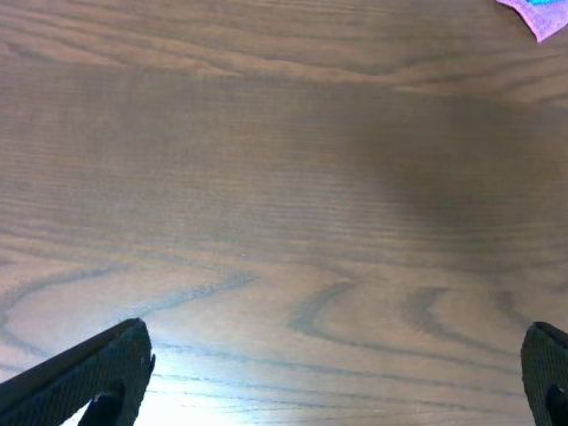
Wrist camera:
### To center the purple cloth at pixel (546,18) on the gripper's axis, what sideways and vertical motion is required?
Right 0.214m, up 0.089m.

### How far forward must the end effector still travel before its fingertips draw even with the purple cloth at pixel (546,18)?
Approx. 0.359m.

